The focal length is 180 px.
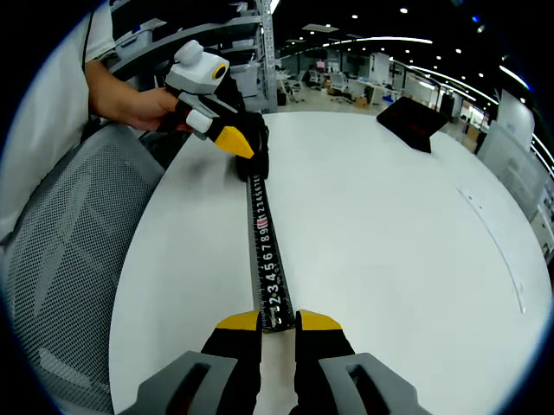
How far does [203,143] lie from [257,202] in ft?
0.930

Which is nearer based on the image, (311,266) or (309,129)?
(311,266)

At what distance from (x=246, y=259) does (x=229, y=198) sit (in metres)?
0.097

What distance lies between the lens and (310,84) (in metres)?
4.193

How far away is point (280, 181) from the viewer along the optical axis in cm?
25.2

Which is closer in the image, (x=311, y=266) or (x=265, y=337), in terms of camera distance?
(x=265, y=337)

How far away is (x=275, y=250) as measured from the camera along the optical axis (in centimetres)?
16.1

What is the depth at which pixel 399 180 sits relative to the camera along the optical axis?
254 millimetres

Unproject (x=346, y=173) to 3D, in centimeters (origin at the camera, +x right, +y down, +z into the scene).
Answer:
(10.2, -7.1, 26.4)

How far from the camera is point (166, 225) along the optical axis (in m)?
0.207

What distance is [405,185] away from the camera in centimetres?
24.5

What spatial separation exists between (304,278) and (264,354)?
7.5cm

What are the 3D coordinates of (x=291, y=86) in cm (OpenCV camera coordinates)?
(28.3, -342.5, 382.2)

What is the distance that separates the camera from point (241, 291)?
0.493 feet

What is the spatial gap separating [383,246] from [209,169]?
0.287m

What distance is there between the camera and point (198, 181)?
0.882ft

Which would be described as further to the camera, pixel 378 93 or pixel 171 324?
pixel 378 93
